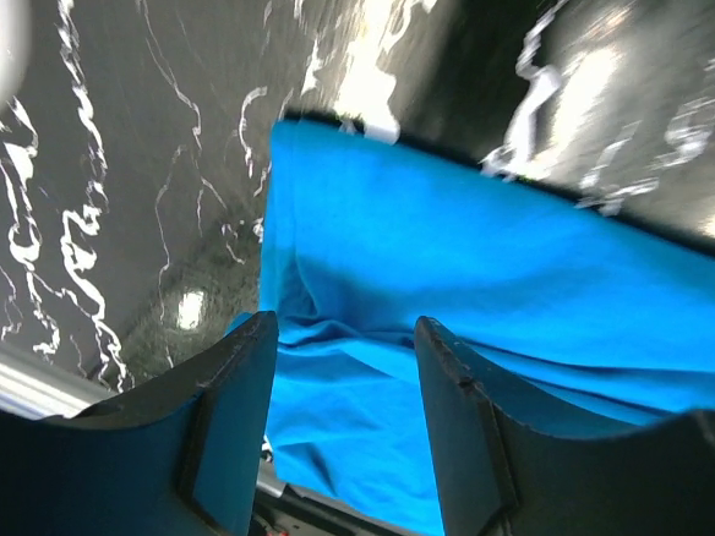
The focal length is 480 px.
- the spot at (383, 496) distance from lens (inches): 12.3
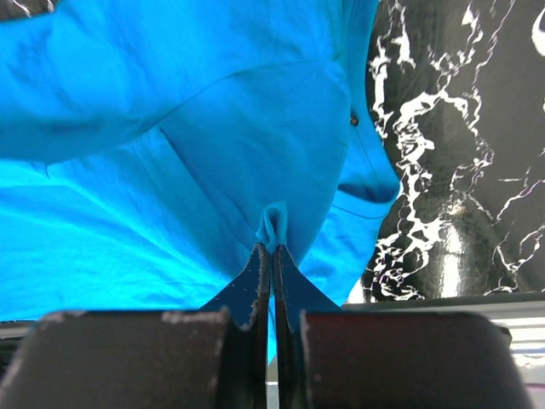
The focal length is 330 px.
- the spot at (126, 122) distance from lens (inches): 9.9
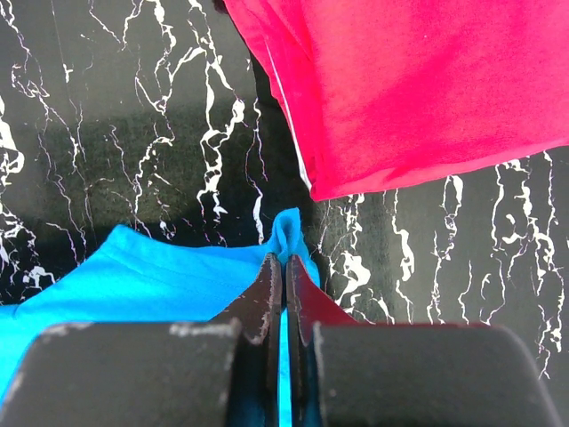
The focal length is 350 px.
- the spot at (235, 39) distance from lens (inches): 12.5
